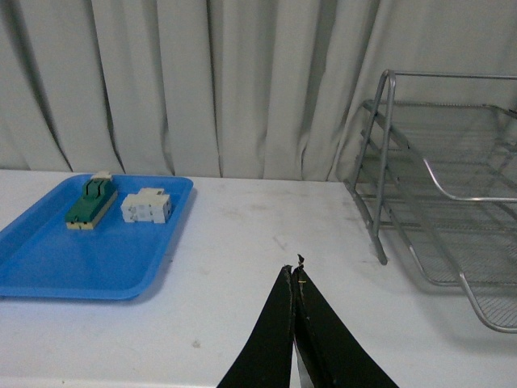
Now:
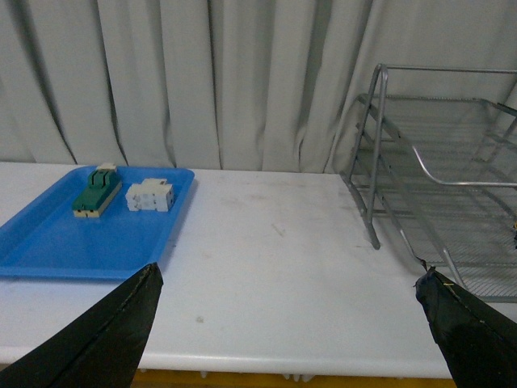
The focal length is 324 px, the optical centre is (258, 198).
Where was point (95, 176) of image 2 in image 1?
[90, 186]
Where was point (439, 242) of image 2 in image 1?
[455, 264]
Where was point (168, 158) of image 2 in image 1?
[166, 165]
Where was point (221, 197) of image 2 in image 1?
[221, 207]
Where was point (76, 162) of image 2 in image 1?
[71, 170]
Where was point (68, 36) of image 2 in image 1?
[61, 41]
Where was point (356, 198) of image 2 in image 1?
[361, 208]
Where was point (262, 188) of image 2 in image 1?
[264, 198]
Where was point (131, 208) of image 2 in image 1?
[126, 220]
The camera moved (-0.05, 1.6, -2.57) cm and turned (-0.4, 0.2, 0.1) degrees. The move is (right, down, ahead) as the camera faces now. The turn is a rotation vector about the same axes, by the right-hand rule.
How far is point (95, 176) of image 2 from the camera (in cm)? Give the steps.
Same point in image 1: (90, 186)
Lens distortion: small
Corrected for the turn = (90, 186) rotated by (0.4, -0.2, -0.1) degrees = (88, 184)
Disparity in y = 184 - 176 = 8 px, too small to triangulate
Estimated depth ~ 61.5 cm
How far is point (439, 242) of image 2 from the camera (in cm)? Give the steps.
Same point in image 1: (455, 264)
Lens distortion: small
Corrected for the turn = (455, 264) rotated by (0.4, -0.2, -0.1) degrees = (453, 261)
Disparity in y = 261 - 242 = 19 px
Pixels from centre = 261 - 198 = 63 px
Depth = (focal length * move down - pixels from centre * move ahead) / disparity = (324 * 1.6 - 63 * (-2.57)) / 19 = (518.4 - (-161.91)) / 19 = 680.31 / 19 = 35.8 cm
